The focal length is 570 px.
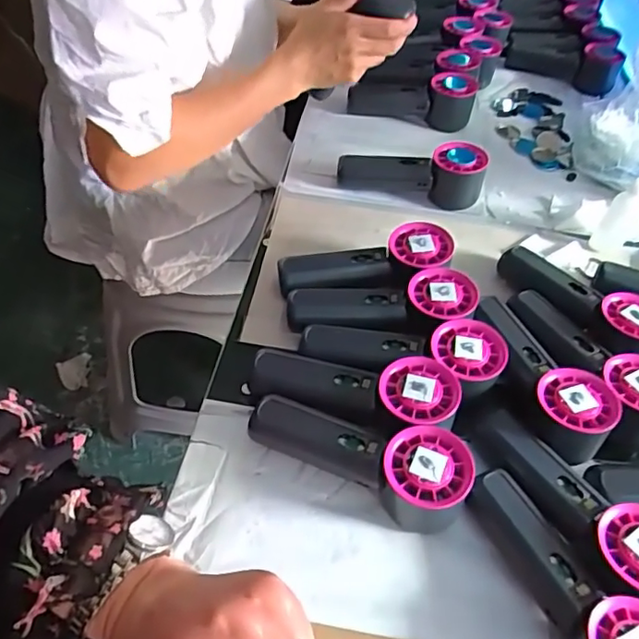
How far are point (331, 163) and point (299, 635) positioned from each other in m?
0.517

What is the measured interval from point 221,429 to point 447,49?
0.629m

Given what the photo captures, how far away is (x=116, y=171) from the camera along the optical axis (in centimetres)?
58.7

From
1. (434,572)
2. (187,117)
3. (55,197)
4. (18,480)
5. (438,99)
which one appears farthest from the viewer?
(55,197)

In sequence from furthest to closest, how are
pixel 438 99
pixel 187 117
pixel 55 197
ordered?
1. pixel 55 197
2. pixel 438 99
3. pixel 187 117

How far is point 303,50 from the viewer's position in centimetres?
60.7

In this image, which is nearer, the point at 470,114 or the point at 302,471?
the point at 302,471

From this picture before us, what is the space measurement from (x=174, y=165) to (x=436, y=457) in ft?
1.394

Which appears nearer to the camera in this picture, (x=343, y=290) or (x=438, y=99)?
(x=343, y=290)

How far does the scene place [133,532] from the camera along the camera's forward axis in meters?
0.317

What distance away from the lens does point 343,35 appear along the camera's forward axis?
59.5cm

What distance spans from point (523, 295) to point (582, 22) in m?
0.594

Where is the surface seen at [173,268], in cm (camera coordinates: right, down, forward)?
(-19.8, -6.9, 77.0)

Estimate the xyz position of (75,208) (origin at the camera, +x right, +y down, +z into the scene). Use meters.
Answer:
(-0.335, -0.152, 0.778)

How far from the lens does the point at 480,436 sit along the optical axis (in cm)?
42.3

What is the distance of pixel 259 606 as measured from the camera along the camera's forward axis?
270 millimetres

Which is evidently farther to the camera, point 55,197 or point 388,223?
point 55,197

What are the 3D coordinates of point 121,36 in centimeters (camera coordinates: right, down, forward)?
(-17.4, -24.9, 50.0)

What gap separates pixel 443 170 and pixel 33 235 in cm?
143.4

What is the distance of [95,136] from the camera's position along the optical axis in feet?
1.846

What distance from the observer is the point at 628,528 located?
35.4 cm

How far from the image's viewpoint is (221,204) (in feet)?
2.496

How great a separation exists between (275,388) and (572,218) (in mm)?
401
